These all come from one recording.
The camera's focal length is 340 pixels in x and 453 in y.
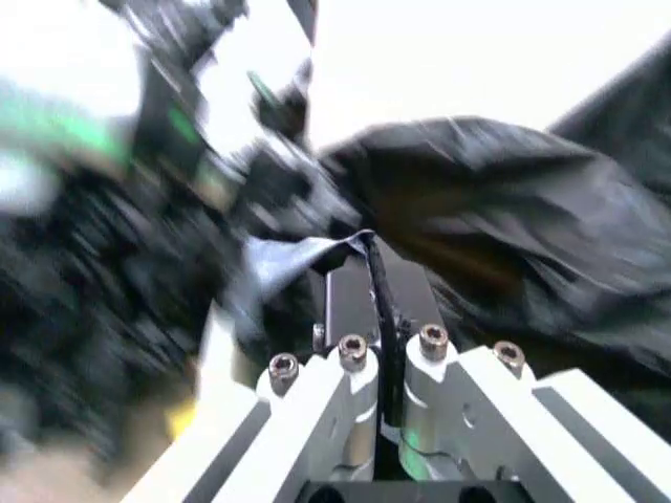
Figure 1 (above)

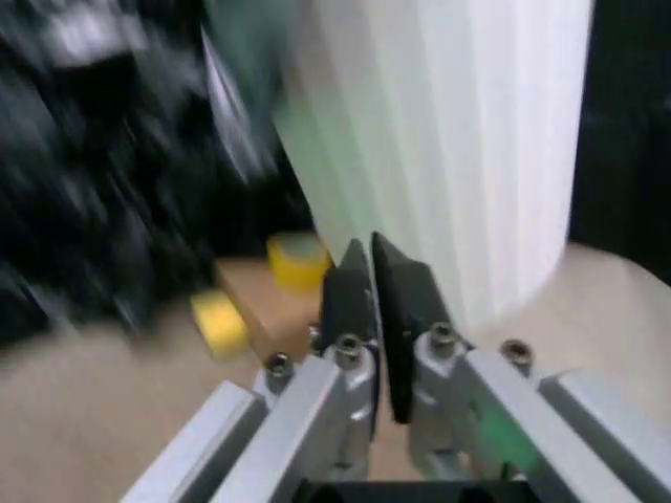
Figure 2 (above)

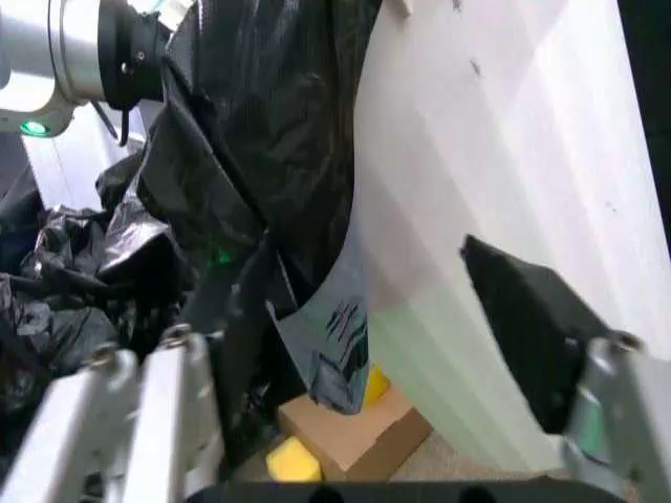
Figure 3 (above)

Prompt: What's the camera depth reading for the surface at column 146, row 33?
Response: It's 275 mm away.

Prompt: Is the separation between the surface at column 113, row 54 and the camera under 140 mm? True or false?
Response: False

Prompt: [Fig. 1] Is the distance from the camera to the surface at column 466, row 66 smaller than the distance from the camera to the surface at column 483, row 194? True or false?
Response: False

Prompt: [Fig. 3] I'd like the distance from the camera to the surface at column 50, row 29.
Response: It's roughly 248 mm from the lens.

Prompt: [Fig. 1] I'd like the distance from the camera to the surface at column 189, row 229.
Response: Estimated at 688 mm.

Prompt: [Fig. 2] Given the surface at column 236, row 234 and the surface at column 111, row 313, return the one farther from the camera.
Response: the surface at column 236, row 234

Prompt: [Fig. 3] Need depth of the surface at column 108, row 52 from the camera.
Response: I'd say 261 mm.

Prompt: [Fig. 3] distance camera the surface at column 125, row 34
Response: Its depth is about 267 mm.

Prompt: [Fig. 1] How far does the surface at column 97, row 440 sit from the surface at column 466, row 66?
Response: It comes to 749 mm.

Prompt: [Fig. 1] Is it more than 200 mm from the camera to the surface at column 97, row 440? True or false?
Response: True

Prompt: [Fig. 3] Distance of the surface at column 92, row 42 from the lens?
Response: Depth: 256 mm.

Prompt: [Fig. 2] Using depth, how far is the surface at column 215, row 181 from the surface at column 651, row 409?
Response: It's about 755 mm.

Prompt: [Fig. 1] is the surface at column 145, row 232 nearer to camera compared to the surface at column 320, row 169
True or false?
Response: False

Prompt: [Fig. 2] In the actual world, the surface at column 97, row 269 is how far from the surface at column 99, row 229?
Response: That's roughly 60 mm.

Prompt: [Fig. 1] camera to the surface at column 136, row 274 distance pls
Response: Maybe 649 mm.

